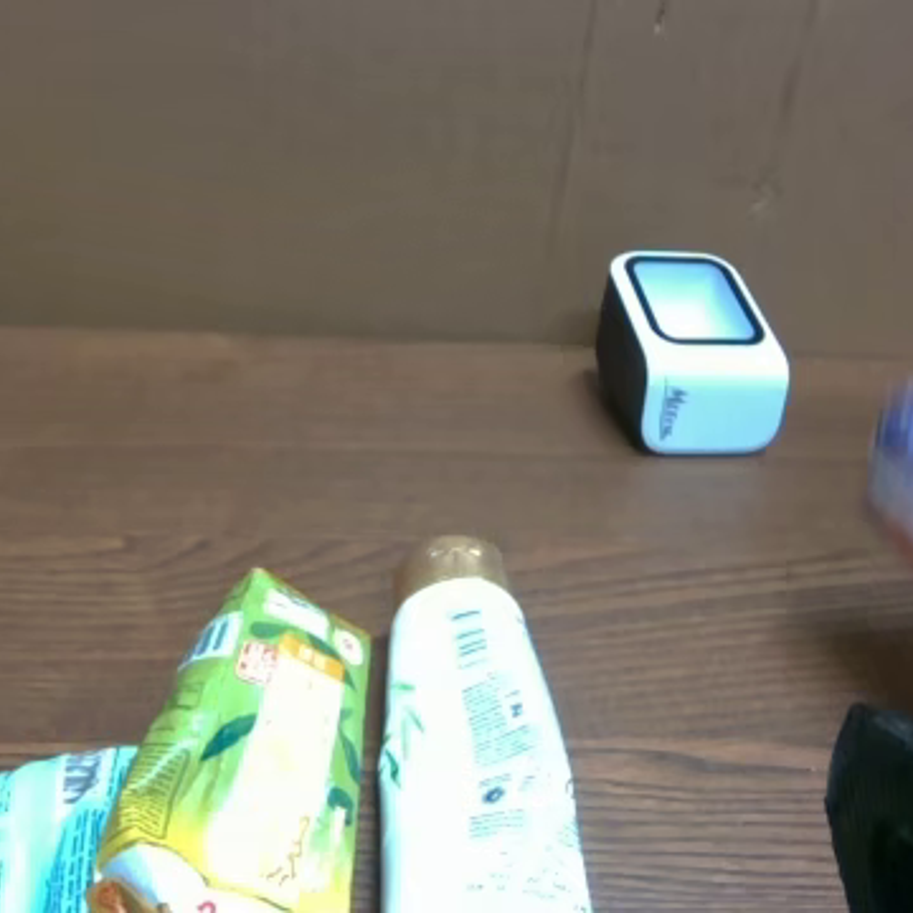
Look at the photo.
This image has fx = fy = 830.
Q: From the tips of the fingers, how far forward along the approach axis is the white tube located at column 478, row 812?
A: 0.097m
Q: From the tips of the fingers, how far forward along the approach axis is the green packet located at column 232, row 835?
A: 0.084m
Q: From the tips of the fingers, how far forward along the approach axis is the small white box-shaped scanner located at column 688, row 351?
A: 0.388m
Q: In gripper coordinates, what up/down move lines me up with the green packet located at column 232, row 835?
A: 0.117m down
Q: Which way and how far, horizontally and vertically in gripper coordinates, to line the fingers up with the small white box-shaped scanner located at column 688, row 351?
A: 0.178m to the right / 0.083m down
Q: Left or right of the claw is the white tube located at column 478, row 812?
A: right
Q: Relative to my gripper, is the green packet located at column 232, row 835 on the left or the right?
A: left
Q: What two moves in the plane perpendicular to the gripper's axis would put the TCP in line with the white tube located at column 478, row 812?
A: 0.028m to the right / 0.123m down
